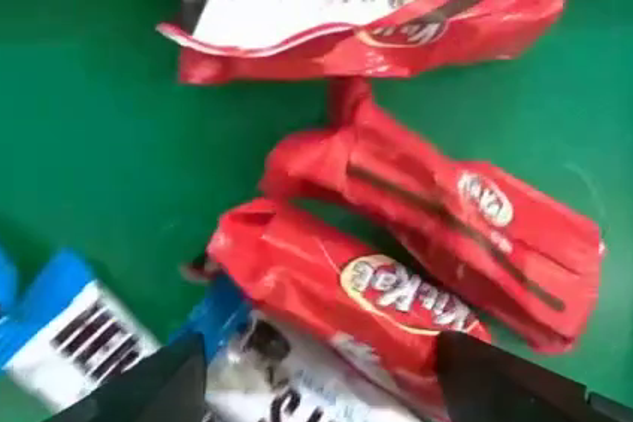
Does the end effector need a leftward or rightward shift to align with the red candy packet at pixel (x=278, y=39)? left
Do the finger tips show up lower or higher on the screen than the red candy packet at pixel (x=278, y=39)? lower
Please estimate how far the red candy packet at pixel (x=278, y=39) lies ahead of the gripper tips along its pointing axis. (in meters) 0.013m
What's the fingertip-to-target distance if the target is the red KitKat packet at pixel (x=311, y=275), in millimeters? 19mm
